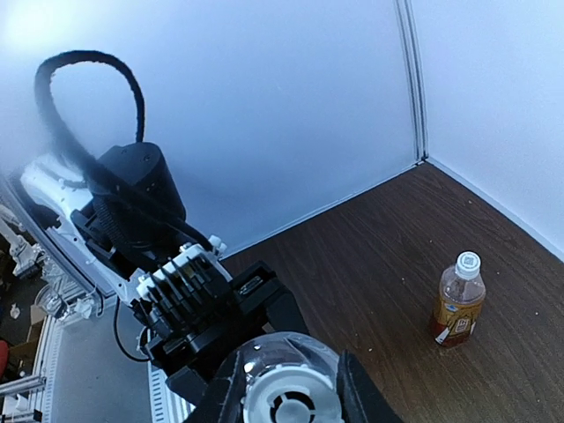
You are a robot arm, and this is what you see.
Which of these is closer to the viewer: the surface at (151,155) or the surface at (372,125)? -> The surface at (151,155)
Check which of the surface at (129,159) and the surface at (411,231) is farther from the camera. -> The surface at (411,231)
Compare the surface at (386,106) with the surface at (520,241): which one is closer to the camera? -> The surface at (520,241)
Estimate the distance between the camera and the surface at (243,166). -> Around 65.8 cm
I need the actual distance from the surface at (386,106) to the surface at (151,155), not the on-screen one. -> Around 66.7 cm
